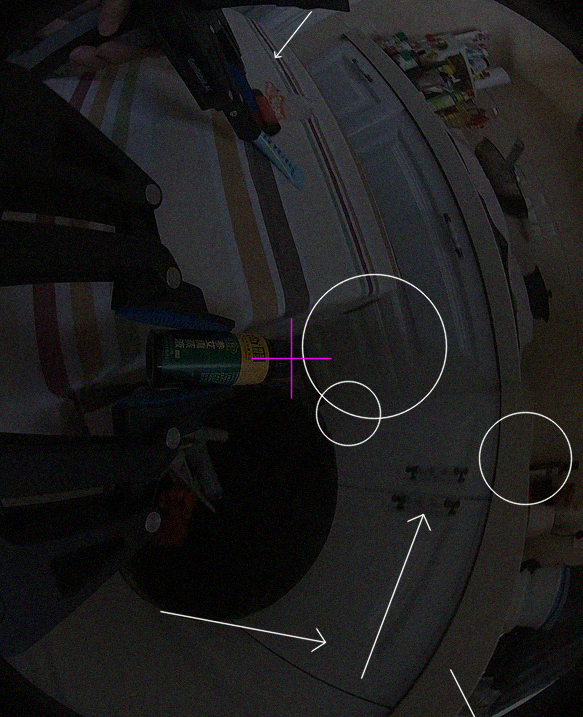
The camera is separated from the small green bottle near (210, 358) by 105 millimetres.
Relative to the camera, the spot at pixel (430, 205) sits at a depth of 561 millimetres.
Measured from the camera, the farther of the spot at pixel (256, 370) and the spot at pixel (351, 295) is the spot at pixel (351, 295).
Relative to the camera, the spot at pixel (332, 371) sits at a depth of 962 millimetres.
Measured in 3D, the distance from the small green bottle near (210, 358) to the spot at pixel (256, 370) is 23 millimetres.
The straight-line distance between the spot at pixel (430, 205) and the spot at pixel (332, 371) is 628 millimetres.
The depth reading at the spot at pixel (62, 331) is 92 millimetres.
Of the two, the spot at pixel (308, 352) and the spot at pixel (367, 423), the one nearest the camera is the spot at pixel (367, 423).
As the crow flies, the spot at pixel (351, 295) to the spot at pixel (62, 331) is 249 millimetres.
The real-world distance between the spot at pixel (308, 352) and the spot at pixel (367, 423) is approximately 367 millimetres.
